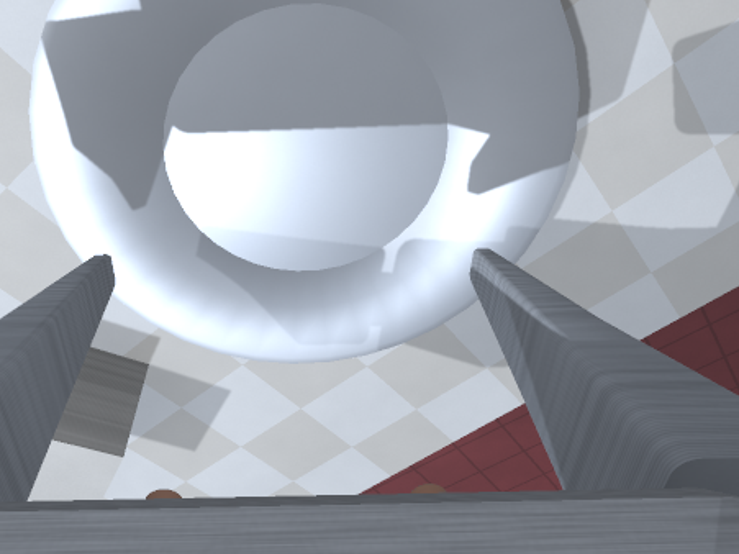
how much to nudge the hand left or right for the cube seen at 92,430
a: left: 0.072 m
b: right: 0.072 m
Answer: a: left: 0.072 m
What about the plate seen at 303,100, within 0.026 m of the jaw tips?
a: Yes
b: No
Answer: b: No
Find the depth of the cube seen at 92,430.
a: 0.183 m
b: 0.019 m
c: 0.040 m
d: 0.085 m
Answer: a: 0.183 m
